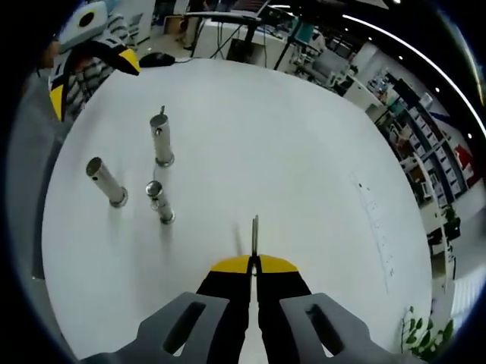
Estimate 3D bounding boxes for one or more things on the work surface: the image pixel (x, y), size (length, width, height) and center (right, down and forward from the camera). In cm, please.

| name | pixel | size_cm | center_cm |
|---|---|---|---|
| silver metal cylinder | [154, 189] | [1.6, 1.5, 6.5] | [-7.2, 2.3, 12.8] |
| silver metal cylinder | [159, 127] | [2.8, 2.1, 6.5] | [-9.0, -4.3, 16.0] |

